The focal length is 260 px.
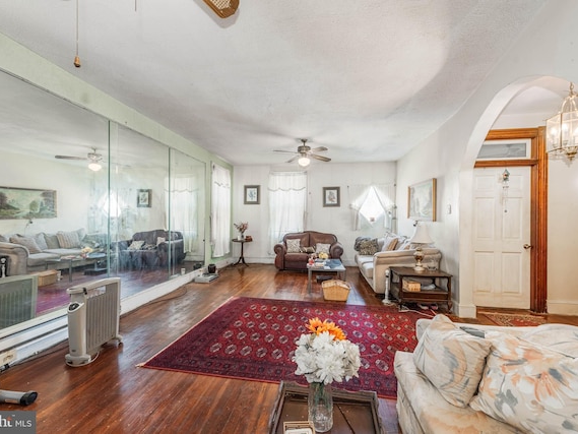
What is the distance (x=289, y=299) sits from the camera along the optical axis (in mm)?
4081

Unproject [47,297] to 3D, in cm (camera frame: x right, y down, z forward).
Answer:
(-240, 80, 256)

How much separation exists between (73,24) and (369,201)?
611 centimetres

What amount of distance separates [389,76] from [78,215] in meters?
3.65

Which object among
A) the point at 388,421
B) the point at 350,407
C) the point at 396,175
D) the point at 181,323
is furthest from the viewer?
the point at 396,175

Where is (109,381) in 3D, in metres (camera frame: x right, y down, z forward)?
(-1.43, 1.31, 2.06)

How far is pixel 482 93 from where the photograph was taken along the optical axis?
8.97ft

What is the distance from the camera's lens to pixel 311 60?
2.39 metres

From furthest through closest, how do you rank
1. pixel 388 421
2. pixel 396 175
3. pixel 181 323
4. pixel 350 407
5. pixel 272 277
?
pixel 396 175
pixel 272 277
pixel 181 323
pixel 388 421
pixel 350 407

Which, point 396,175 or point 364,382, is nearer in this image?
point 364,382

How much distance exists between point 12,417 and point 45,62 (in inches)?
116

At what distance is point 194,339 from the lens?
2.73 meters

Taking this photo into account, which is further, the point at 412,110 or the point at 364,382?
the point at 412,110

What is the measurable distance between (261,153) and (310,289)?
3192 millimetres

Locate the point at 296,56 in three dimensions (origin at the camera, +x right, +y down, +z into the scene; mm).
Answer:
(67, -1455, 2329)

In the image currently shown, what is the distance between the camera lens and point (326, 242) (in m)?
6.46

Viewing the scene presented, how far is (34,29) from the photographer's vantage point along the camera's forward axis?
2086mm

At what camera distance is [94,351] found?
93.8 inches

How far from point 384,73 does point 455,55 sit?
605mm

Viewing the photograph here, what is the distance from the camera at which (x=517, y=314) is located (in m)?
3.43

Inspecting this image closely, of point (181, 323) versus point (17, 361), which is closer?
point (17, 361)

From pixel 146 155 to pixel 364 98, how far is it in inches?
126

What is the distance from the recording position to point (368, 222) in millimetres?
6677
